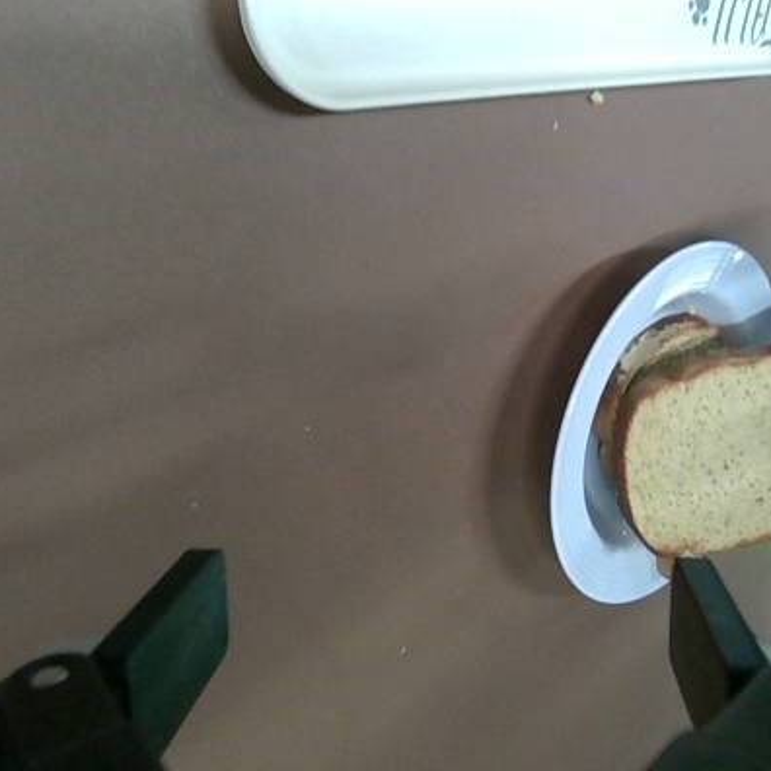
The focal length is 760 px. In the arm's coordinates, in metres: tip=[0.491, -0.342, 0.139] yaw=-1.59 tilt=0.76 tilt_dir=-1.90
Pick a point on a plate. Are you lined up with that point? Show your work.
Plate: at (709, 279)
Spot straight below the gripper: (191, 400)
Offset right in the picture: about 0.282 m
Offset up in the picture: about -0.003 m
Picture right, in the arm's axes = (cos(yaw), sin(yaw)) = (cos(-1.59), sin(-1.59)) = (-0.019, -1.000)
Picture up, in the arm's axes = (-sin(yaw), cos(yaw)) = (1.000, -0.019)
Move = offset right * picture right + offset up * picture up = 0.282 * (-0.019, -1.000) + (-0.003) * (1.000, -0.019) = (-0.008, -0.282) m
Goal = tip + move = (0.491, -0.342) + (-0.008, -0.282) = (0.483, -0.624) m
Length of the move = sqrt((-0.008)^2 + (-0.282)^2) = 0.282 m
Lined up (within 0.02 m)? 0.282 >= 0.02, so no
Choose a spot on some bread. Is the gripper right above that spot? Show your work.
Bread: at (731, 454)
Spot straight below the gripper: (191, 400)
Offset right in the picture: about 0.288 m
Offset up in the picture: about -0.108 m
Picture right, in the arm's axes = (cos(yaw), sin(yaw)) = (cos(-1.59), sin(-1.59)) = (-0.019, -1.000)
Picture up, in the arm's axes = (-sin(yaw), cos(yaw)) = (1.000, -0.019)
Move = offset right * picture right + offset up * picture up = 0.288 * (-0.019, -1.000) + (-0.108) * (1.000, -0.019) = (-0.113, -0.286) m
Goal = tip + move = (0.491, -0.342) + (-0.113, -0.286) = (0.378, -0.628) m
Length of the move = sqrt((-0.113)^2 + (-0.286)^2) = 0.308 m
Lined up (within 0.02 m)? 0.308 >= 0.02, so no
